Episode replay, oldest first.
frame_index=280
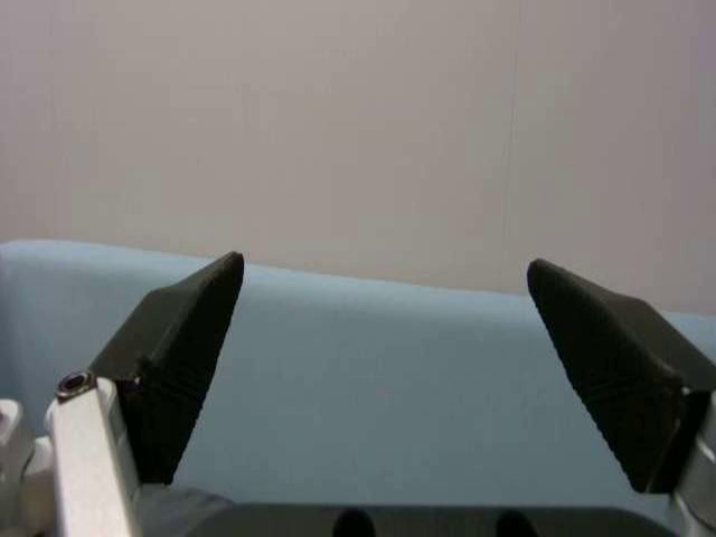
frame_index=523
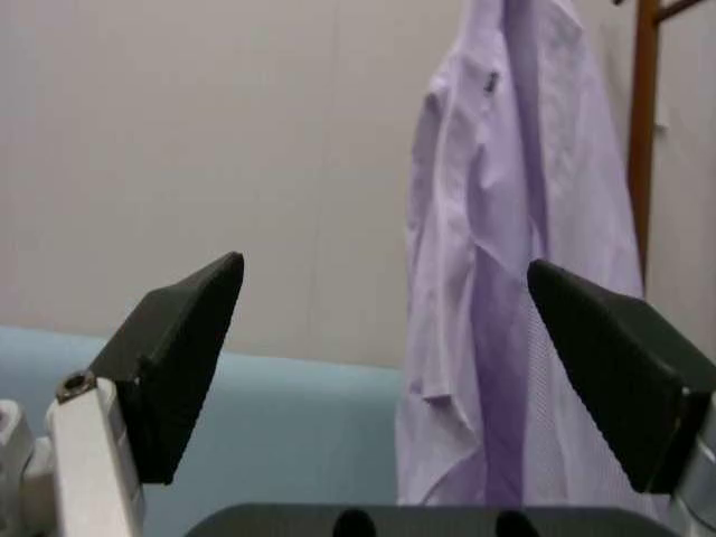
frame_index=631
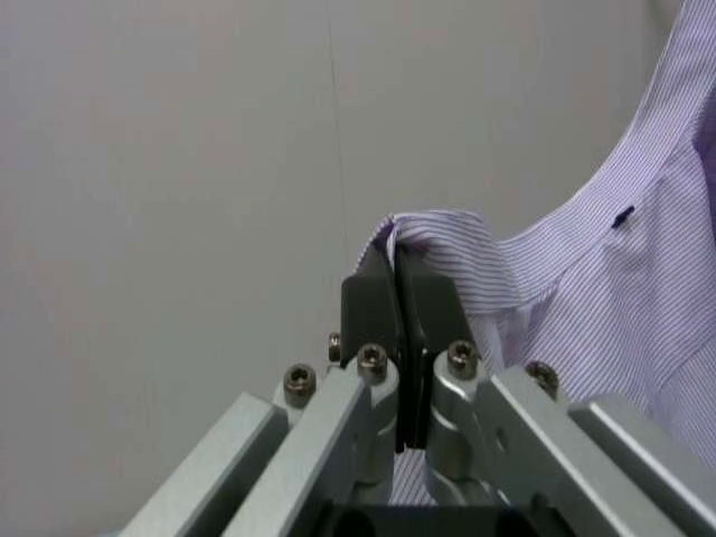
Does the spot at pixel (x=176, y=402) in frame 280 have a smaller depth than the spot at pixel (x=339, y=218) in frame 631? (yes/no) Yes
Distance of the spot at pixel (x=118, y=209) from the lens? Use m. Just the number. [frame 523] 0.767
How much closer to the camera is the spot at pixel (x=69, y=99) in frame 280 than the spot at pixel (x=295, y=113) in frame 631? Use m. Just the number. 0.133
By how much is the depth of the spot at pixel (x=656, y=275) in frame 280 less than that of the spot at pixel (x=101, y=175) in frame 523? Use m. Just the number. 0.376
